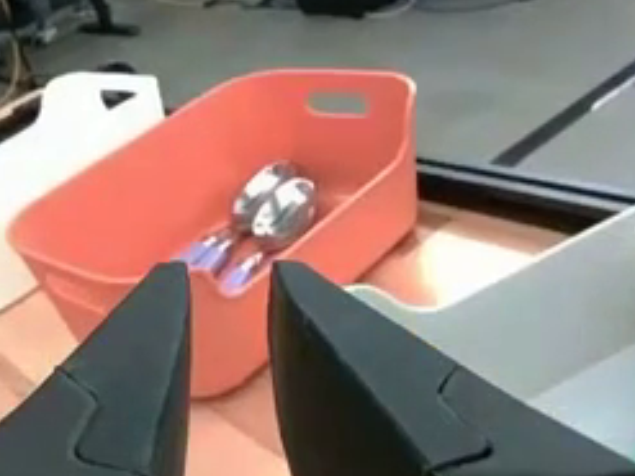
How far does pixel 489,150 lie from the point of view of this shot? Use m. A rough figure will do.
2.3m.
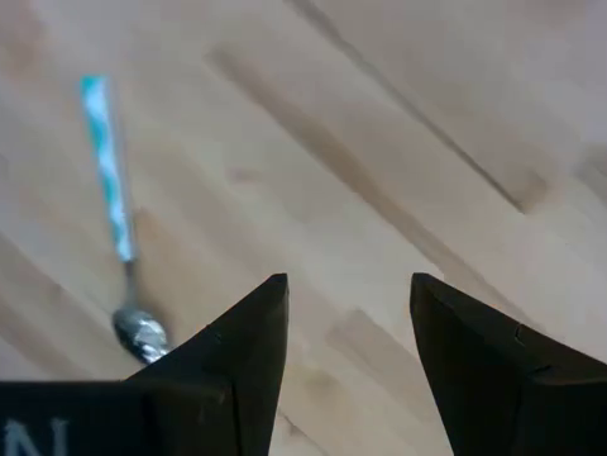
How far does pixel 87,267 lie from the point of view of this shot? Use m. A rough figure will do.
0.3m.
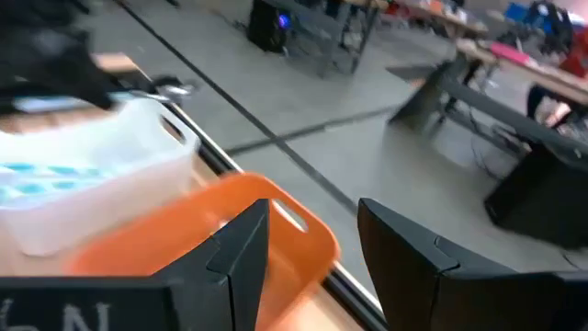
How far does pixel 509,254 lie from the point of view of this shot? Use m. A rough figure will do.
1.8m.
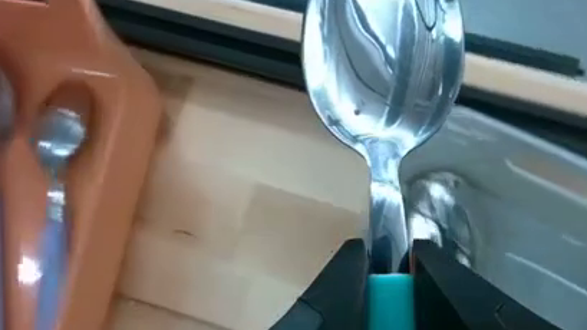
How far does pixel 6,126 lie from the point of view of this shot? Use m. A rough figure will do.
0.3m.
